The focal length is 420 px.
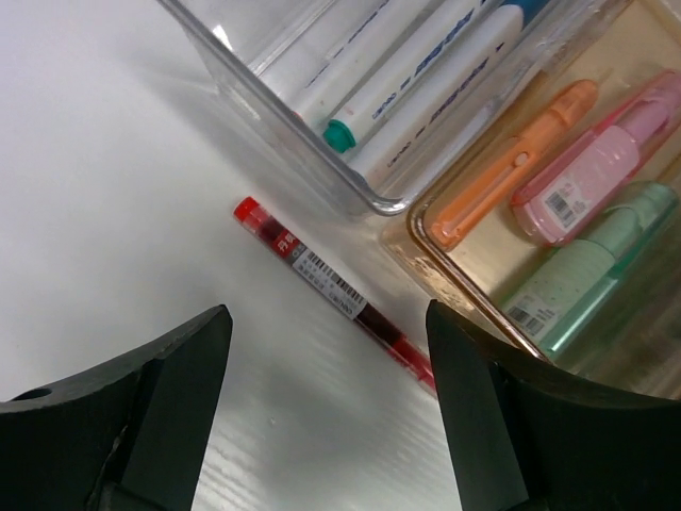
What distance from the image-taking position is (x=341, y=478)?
15.8 cm

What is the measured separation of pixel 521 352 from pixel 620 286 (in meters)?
0.075

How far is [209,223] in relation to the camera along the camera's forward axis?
0.154 meters

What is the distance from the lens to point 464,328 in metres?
0.113

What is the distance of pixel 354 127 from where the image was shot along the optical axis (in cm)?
14.6

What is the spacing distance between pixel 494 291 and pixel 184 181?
12.2 cm

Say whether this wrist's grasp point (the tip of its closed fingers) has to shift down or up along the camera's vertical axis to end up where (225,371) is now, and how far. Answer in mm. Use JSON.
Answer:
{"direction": "down", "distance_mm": 18}

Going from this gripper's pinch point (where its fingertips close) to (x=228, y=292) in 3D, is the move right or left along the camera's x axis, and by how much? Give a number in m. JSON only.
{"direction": "left", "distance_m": 0.037}

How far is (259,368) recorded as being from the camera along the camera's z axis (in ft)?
0.511

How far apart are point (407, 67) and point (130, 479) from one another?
5.74 inches

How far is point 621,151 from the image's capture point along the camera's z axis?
0.155 m

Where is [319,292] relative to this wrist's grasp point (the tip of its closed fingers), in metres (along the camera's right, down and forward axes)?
(-0.003, -0.007, 0.008)

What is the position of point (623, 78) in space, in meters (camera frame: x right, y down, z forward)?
(0.109, -0.070, 0.161)

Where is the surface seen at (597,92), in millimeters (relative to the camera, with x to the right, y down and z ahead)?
(97, -63, 159)

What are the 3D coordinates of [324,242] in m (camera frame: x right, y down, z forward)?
(-0.007, -0.006, 0.157)

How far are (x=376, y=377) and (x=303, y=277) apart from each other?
0.047 meters

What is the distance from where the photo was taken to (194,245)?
0.154 metres

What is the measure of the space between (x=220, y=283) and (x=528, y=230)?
11.5cm

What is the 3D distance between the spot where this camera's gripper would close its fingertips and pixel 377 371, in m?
0.031

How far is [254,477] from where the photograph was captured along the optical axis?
15.6 cm

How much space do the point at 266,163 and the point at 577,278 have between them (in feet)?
0.385

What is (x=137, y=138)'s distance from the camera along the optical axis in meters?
0.152
